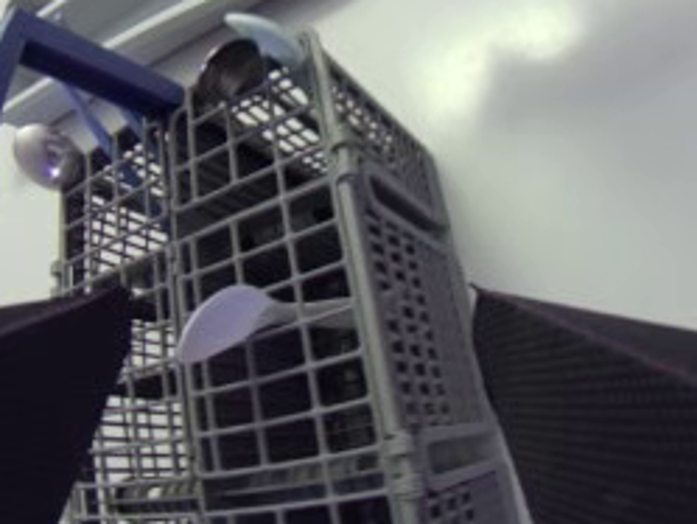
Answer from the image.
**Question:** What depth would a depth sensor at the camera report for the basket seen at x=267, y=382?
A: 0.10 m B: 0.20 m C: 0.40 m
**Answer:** B

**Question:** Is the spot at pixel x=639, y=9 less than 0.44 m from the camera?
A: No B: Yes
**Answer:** B

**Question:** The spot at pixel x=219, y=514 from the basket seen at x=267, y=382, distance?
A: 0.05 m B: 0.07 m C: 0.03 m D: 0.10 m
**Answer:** A

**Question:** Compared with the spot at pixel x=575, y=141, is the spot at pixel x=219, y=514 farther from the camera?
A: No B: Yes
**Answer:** A

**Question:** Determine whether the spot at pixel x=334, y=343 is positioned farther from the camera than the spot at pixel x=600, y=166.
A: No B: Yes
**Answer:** A

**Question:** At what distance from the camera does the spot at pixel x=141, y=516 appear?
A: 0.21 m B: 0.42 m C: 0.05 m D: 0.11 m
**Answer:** A

